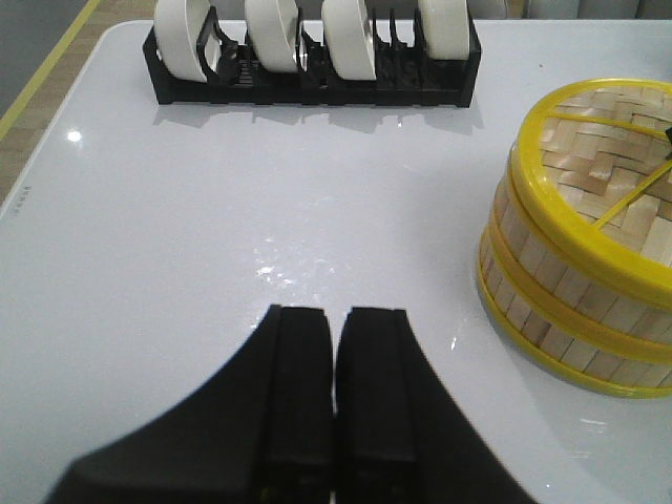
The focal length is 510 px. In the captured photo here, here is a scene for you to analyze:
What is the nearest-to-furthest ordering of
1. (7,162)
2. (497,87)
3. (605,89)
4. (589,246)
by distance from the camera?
(589,246)
(605,89)
(497,87)
(7,162)

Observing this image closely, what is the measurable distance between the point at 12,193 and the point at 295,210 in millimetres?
310

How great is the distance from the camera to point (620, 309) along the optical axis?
33.9 cm

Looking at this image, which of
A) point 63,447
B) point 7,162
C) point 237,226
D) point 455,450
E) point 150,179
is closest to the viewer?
point 455,450

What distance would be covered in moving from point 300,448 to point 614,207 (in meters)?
0.326

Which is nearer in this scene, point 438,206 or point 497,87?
point 438,206

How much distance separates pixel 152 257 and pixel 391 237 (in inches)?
9.26

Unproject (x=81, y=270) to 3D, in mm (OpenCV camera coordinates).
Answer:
(-243, 40, 493)

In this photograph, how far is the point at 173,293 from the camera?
0.475m

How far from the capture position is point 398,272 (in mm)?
490

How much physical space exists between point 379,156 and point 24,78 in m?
2.040

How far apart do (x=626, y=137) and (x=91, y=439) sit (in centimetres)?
44.9

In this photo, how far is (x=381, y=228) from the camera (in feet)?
1.732

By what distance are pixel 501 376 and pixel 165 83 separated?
1.688 feet

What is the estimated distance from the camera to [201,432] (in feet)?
0.239

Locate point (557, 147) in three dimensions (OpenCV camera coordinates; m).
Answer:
(0.161, -0.059, 0.379)

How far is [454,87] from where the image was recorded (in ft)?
2.130

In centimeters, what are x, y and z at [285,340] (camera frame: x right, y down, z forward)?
(-1.0, 2.2, 10.1)

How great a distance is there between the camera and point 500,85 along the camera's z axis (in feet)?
2.286

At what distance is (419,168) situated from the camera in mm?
589

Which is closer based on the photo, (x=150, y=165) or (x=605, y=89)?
(x=605, y=89)

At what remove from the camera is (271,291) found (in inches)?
18.72

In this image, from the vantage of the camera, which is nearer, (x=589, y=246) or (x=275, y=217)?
(x=589, y=246)
